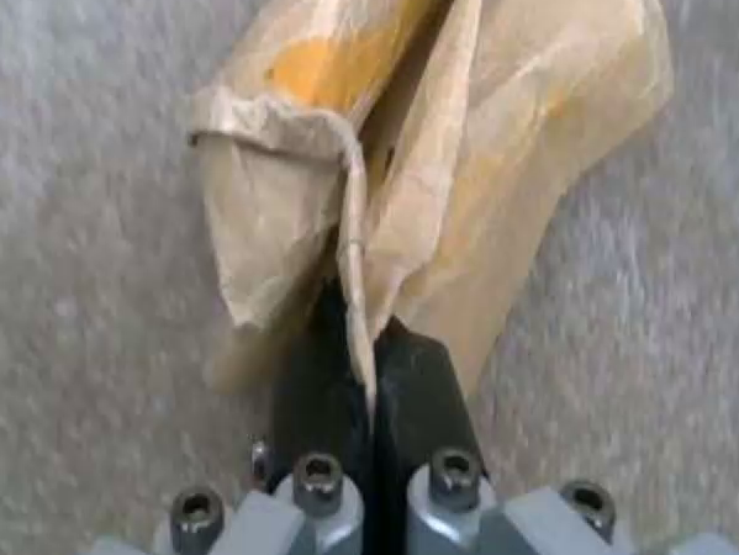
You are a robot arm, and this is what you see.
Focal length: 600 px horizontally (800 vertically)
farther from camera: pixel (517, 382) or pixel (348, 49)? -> pixel (517, 382)
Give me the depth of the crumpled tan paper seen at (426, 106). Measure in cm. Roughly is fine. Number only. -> 14
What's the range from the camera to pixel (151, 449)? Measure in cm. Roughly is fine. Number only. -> 16
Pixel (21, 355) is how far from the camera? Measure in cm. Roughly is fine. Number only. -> 16
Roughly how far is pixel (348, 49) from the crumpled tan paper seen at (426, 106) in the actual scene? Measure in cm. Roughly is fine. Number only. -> 2
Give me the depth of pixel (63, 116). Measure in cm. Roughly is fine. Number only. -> 19
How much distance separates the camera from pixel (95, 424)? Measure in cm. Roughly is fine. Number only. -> 16
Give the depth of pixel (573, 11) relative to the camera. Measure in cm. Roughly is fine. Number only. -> 16
